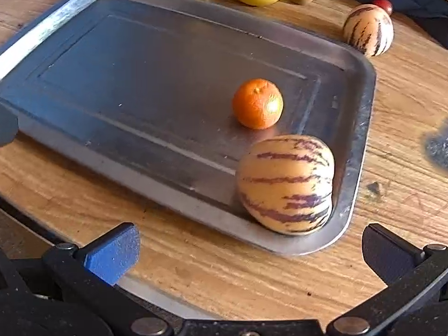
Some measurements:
quick check: the steel tray @ <29, 47> or the mandarin @ <258, 103> closer to cam? Answer: mandarin
Quick one: is the striped pepino melon @ <285, 184> under 100 millimetres wide? Answer: Yes
Would you mind estimating how wide the mandarin @ <258, 103> is (millimeters)? A rough figure will do. Digits only. Answer: 34
